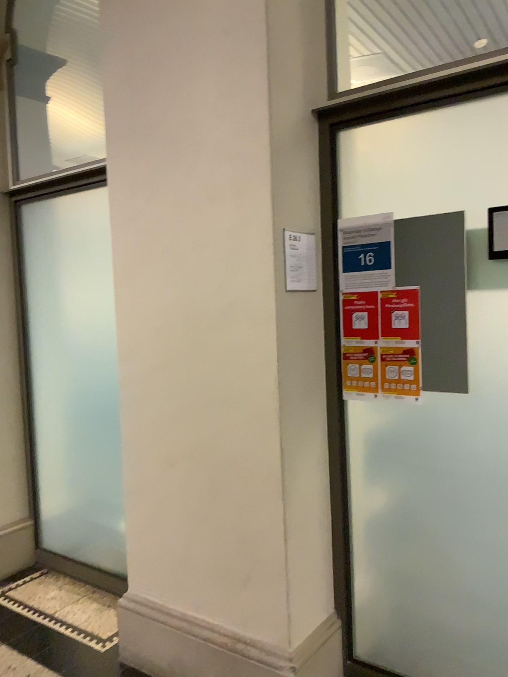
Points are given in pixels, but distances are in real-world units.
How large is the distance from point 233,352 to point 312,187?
2.12 ft

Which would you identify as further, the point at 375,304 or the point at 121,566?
the point at 121,566

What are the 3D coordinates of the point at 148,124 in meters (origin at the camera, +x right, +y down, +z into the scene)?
(-0.41, -0.80, 2.19)

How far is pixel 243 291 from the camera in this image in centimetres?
197

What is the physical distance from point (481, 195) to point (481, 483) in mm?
947

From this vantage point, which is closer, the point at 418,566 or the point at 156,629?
the point at 418,566

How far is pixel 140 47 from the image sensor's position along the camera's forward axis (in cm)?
219

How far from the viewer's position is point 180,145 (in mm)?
2100

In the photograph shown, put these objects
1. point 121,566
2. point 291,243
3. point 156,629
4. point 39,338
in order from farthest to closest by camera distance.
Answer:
point 39,338, point 121,566, point 156,629, point 291,243

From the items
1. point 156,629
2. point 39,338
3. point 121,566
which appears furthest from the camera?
point 39,338

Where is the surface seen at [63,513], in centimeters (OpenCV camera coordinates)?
(-111, 106, 329)

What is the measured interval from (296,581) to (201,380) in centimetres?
78

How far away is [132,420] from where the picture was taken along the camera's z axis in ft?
7.67

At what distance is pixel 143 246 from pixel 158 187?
0.24 metres

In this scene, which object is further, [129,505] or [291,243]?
[129,505]

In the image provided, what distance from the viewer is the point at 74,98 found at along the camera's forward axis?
344cm

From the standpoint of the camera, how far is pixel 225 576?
2104 millimetres

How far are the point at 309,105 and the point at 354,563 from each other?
1.71m

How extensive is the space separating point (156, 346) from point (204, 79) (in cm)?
101

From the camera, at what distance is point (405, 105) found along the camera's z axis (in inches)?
75.5

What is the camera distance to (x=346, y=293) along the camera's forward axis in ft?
6.91

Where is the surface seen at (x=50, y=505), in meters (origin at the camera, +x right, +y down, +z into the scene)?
(-1.22, 1.05, 3.40)

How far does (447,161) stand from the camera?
1.87 metres
